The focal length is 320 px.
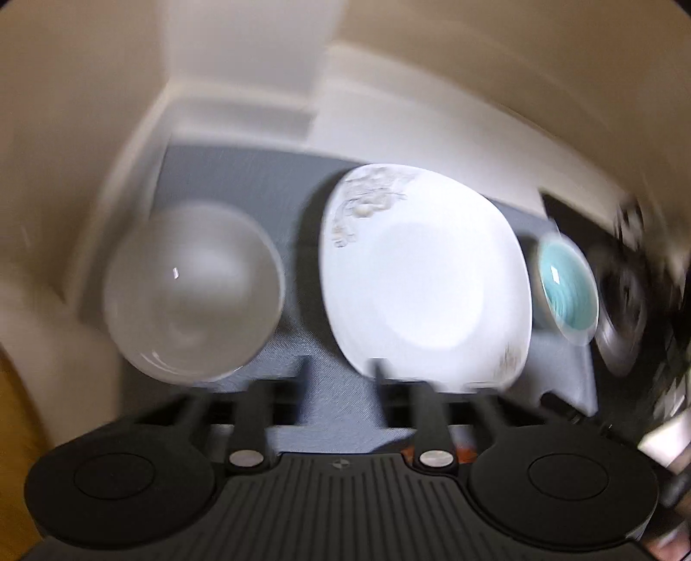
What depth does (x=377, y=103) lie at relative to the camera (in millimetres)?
359

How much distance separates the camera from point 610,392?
1.034 feet

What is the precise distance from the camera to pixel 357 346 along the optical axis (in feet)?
0.717

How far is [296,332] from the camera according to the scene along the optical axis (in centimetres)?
23.1

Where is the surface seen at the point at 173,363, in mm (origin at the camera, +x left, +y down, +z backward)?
(110, 48, -186)

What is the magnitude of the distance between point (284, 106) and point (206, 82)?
80mm

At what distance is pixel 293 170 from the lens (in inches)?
10.88

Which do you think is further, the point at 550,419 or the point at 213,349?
the point at 213,349

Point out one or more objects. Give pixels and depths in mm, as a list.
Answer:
- grey mat (259, 190): 260 mm
- blue-glazed bowl (566, 294): 325 mm
- white bowl (190, 294): 216 mm

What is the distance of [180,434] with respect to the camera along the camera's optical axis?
2.59 inches

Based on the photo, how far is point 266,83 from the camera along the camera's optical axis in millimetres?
245

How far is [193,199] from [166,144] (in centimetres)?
7.4

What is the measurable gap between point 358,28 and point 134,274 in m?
0.361

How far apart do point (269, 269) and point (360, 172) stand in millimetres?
116

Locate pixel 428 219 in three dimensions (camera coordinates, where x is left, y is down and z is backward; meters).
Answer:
(-0.080, -0.067, -0.291)

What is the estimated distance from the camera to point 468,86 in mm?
356

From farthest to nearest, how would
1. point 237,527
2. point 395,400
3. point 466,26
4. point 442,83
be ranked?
point 442,83 > point 466,26 > point 395,400 > point 237,527

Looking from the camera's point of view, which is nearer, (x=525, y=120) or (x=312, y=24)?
(x=312, y=24)
